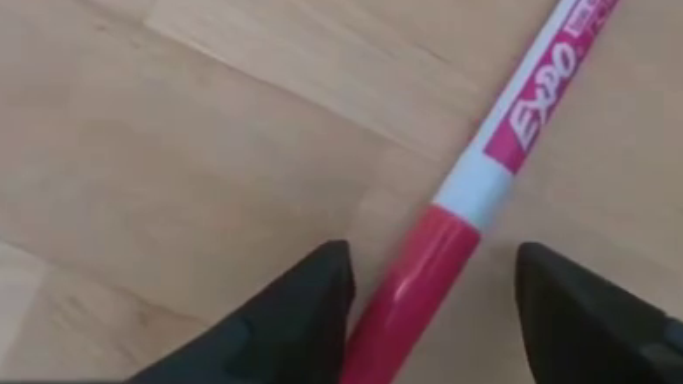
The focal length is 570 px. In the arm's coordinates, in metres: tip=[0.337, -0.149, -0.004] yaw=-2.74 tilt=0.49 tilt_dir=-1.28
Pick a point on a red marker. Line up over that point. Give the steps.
Red marker: pixel (514, 145)
Spot straight below the gripper: (436, 273)
Offset right in the picture ~ 0.014 m
Offset up in the picture ~ 0.023 m
Picture right, in the arm's axes = (cos(yaw), sin(yaw)) = (cos(-2.74), sin(-2.74)) = (-0.920, -0.391)
Picture up, in the arm's axes = (-sin(yaw), cos(yaw)) = (0.391, -0.920)
Move = offset right * picture right + offset up * picture up = 0.014 * (-0.920, -0.391) + 0.023 * (0.391, -0.920) = (-0.004, -0.027) m
New position = tip + move = (0.337, -0.149) + (-0.004, -0.027) = (0.333, -0.176) m
Length of the move = sqrt((-0.004)**2 + (-0.027)**2) = 0.027 m
Lined up to begin with (within 0.02 m)? 0.027 >= 0.02, so no
